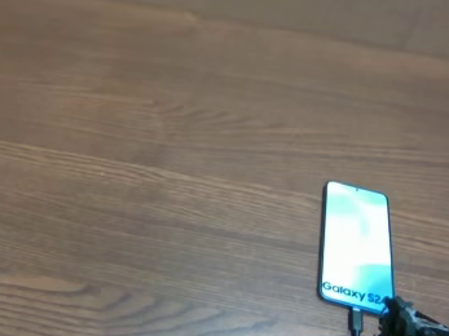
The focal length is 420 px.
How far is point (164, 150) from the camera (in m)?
0.530
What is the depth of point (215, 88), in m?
0.620
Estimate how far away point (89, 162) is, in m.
0.506
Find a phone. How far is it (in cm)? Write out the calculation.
Pixel: (355, 244)
Edge pixels: (320, 246), (391, 248)
Apparent span = sqrt((391 - 320)^2 + (248 - 246)^2) = 71 px
Actual span ≈ 8.0 cm
Distance from the camera = focal length * actual span / apparent span = 420 * 8.0 / 71 = 47.3 cm
